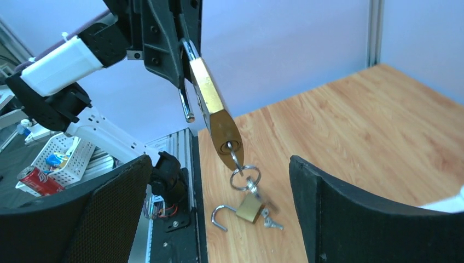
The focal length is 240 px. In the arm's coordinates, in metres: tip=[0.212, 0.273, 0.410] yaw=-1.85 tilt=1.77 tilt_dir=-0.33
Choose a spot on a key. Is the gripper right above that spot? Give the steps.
Key: at (270, 224)
Spot straight below the gripper: (220, 161)
Gap right in the picture ≈ -0.012 m (as if seen from straight overhead; perspective puts the point's pixel right of the landing spot)
Gap up in the picture ≈ 0.175 m (as if seen from straight overhead; perspective puts the point's pixel below the landing spot)
Picture right, in the arm's axes = (cos(yaw), sin(yaw)) = (cos(-1.85), sin(-1.85)) = (-0.276, -0.961)
Picture up, in the arm's axes = (-sin(yaw), cos(yaw)) = (0.961, -0.276)
Move = gap right × picture right + gap up × picture up = -0.012 × (-0.276, -0.961) + 0.175 × (0.961, -0.276) = (0.171, -0.037) m
New position = tip + move = (0.212, 0.273) + (0.171, -0.037) = (0.383, 0.236) m
Length of the move = √(0.171² + (-0.037)²) = 0.175 m
Lined up (within 0.02 m)? 0.175 ≥ 0.02, so no
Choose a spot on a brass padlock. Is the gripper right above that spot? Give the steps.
Brass padlock: at (250, 208)
Spot straight below the gripper: (220, 161)
Gap right in the picture ≈ -0.051 m (as if seen from straight overhead; perspective puts the point's pixel right of the landing spot)
Gap up in the picture ≈ 0.214 m (as if seen from straight overhead; perspective puts the point's pixel below the landing spot)
Picture right, in the arm's axes = (cos(yaw), sin(yaw)) = (cos(-1.85), sin(-1.85)) = (-0.276, -0.961)
Picture up, in the arm's axes = (-sin(yaw), cos(yaw)) = (0.961, -0.276)
Move = gap right × picture right + gap up × picture up = -0.051 × (-0.276, -0.961) + 0.214 × (0.961, -0.276) = (0.220, -0.010) m
New position = tip + move = (0.212, 0.273) + (0.220, -0.010) = (0.432, 0.263) m
Length of the move = √(0.220² + (-0.010)²) = 0.220 m
Lined up (within 0.02 m)? 0.220 ≥ 0.02, so no
